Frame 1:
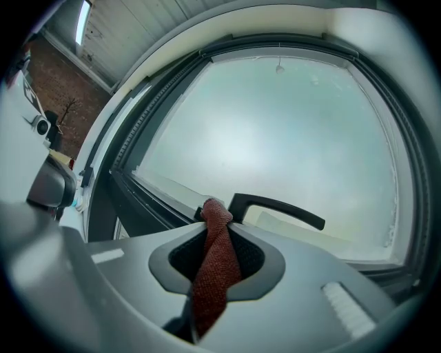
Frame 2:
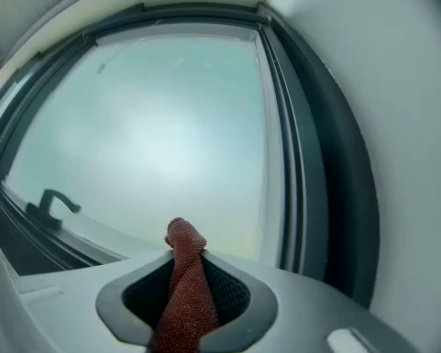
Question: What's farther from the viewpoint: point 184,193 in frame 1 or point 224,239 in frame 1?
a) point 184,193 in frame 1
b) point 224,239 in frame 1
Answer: a) point 184,193 in frame 1

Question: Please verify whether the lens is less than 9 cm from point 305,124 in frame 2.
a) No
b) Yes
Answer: a) No

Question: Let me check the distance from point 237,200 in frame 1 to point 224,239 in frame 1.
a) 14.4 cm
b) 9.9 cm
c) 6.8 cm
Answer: c) 6.8 cm

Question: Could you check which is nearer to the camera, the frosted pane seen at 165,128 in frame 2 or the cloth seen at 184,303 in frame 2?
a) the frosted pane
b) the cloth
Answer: b) the cloth

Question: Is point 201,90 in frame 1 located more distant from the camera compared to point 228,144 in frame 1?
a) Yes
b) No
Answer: a) Yes

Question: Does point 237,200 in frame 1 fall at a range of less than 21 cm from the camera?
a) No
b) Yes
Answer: b) Yes

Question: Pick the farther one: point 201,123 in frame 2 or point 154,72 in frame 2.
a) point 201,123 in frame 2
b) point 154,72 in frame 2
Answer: b) point 154,72 in frame 2

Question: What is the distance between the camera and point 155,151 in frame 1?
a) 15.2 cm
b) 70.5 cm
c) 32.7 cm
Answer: c) 32.7 cm

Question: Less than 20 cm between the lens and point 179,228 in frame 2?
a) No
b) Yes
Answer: b) Yes

